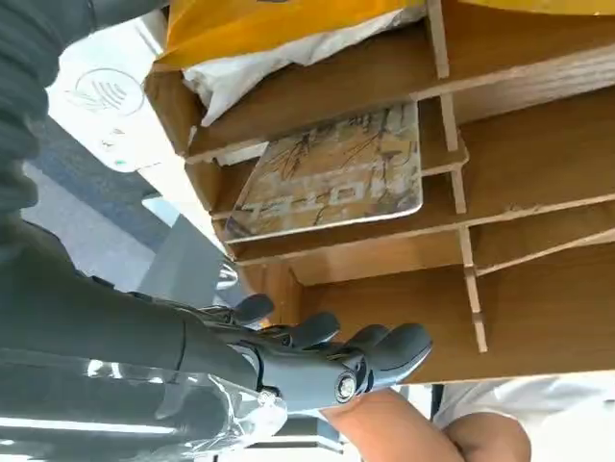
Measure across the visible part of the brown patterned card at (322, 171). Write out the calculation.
Physical span ~ 5.2 cm
Edge pixels: (246, 184), (419, 157)
Span in the image = sqrt((419 - 246)**2 + (184 - 157)**2) = 175 px
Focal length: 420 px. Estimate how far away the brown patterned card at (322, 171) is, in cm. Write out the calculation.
Distance from the camera = focal length * physical span / span in the image = 420 * 5.2 / 175 = 12.5 cm
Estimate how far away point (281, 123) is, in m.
0.151
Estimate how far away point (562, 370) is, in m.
0.186
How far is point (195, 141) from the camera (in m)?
0.164
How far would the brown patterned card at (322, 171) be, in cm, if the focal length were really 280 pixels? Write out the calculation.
Distance from the camera = focal length * physical span / span in the image = 280 * 5.2 / 175 = 8.3 cm
